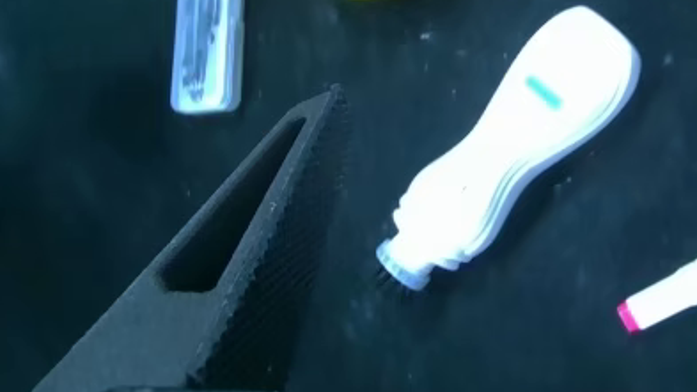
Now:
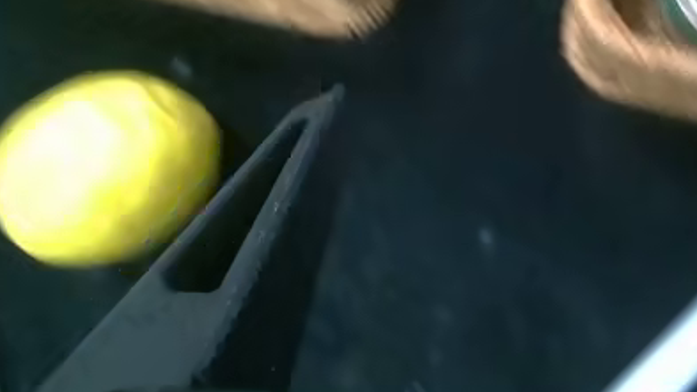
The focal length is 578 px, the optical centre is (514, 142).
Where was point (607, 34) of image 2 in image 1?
out of view
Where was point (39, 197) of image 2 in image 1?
out of view
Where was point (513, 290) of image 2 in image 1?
[682, 111]
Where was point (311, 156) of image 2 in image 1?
on the gripper
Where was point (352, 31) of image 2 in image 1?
out of view
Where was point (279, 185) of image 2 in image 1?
on the gripper
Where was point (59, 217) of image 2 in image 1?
out of view
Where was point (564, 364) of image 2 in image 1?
out of view
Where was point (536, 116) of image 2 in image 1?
out of view
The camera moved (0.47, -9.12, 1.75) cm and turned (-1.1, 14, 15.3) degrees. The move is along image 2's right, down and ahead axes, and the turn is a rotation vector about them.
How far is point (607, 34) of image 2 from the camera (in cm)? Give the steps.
In image 1: out of view, so can't triangulate
Depth by eye ≈ 18.2 cm
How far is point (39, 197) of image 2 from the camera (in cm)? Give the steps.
In image 1: out of view, so can't triangulate
Depth by eye ≈ 20.0 cm
